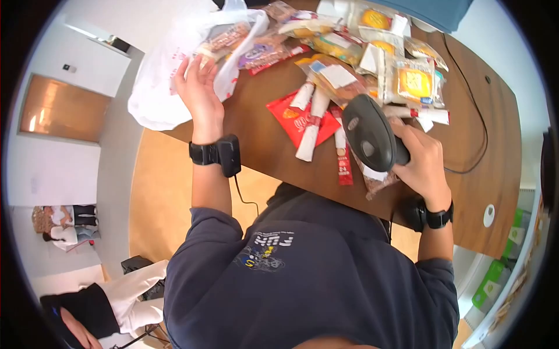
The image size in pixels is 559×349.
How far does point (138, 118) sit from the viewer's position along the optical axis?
0.345m

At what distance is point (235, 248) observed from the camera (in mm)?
207

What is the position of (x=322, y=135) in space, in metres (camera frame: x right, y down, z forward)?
(0.076, -0.068, 0.322)

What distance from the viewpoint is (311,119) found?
0.312 meters

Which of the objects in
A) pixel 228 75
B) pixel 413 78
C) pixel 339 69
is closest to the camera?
pixel 413 78

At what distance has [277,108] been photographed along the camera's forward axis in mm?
338

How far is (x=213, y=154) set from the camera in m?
0.277

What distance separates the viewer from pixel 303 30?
0.296 meters

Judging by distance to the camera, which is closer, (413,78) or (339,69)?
(413,78)

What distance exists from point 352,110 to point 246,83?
26.8cm

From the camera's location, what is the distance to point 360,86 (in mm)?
264

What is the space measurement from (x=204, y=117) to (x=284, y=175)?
181 mm

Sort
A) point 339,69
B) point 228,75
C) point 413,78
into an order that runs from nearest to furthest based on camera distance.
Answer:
point 413,78, point 339,69, point 228,75

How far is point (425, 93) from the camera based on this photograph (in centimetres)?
20.5

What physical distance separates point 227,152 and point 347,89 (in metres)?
0.223

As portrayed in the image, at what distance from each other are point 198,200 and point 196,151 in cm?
9.4

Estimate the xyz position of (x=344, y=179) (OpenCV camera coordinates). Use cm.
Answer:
(11.3, 1.3, 30.9)

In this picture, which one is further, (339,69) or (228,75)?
(228,75)

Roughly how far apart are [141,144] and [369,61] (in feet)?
6.161

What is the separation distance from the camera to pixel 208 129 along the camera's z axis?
0.848 ft

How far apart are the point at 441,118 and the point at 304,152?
10.06 inches

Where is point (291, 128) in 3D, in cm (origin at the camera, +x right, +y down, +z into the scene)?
(1.8, -8.2, 32.6)
